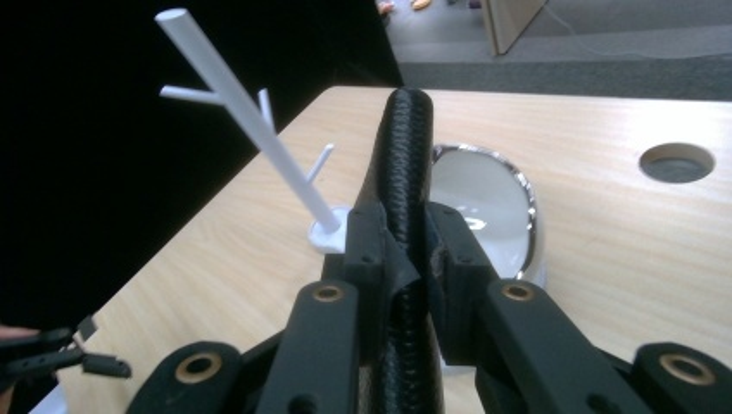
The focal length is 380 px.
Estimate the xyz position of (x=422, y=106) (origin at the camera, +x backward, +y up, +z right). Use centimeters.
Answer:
(-15.4, 4.1, 2.3)

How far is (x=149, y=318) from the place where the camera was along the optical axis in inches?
18.66

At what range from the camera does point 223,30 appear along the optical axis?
3.513 ft

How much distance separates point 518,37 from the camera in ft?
5.87

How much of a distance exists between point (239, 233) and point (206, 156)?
0.63 m

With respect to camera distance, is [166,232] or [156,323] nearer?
[156,323]

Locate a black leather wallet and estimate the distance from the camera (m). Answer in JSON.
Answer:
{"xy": [406, 145], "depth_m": 0.135}

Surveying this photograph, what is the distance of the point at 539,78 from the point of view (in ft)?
5.06

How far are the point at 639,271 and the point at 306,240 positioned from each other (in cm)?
32.4

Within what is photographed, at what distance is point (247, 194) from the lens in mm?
574

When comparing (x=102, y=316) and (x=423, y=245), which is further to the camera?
(x=102, y=316)

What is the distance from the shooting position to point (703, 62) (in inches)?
49.21

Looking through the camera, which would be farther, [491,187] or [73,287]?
[73,287]

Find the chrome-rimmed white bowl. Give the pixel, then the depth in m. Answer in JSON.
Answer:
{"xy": [487, 207], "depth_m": 0.284}

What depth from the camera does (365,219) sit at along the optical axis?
0.313ft

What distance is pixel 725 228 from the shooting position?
273 millimetres

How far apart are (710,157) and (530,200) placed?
0.646ft

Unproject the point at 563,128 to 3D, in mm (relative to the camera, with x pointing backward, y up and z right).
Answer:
(-401, 84, 213)

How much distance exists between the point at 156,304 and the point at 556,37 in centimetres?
187.9
